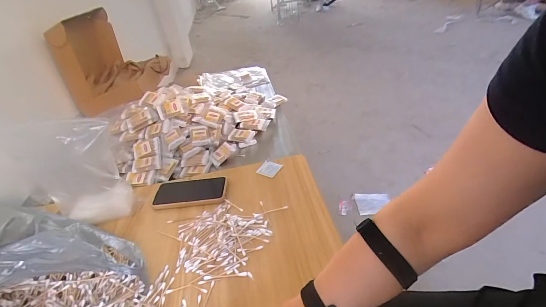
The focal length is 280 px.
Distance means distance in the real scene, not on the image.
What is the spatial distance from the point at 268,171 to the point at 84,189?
0.384m

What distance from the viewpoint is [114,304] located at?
42.3 centimetres

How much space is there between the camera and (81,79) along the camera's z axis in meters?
1.055

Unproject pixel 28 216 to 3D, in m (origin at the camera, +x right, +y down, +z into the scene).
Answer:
(-0.431, 0.112, 0.487)

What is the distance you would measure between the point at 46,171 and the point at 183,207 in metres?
0.251

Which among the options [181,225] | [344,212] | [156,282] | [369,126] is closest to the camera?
[156,282]

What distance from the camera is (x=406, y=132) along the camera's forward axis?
64.72 inches

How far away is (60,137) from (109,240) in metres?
0.196

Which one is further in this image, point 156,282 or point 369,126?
point 369,126

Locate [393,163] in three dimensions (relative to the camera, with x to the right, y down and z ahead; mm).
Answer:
(640, 51, 1472)

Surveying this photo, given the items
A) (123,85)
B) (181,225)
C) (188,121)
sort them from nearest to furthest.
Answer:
(181,225)
(188,121)
(123,85)

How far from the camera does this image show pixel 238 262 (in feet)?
1.576

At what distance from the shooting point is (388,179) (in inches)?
54.55

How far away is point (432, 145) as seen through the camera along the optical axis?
1.486 metres

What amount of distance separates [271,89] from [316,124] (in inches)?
33.77

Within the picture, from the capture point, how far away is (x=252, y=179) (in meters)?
0.665

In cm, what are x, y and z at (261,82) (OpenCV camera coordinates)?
(-5.6, -34.3, 133.1)

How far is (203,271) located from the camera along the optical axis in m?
0.475

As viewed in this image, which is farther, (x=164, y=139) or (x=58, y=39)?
(x=58, y=39)

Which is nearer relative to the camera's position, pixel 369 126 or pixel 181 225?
pixel 181 225

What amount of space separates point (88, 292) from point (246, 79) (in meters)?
1.082

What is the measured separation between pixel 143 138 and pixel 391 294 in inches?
30.84

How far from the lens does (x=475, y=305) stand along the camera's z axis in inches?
14.33
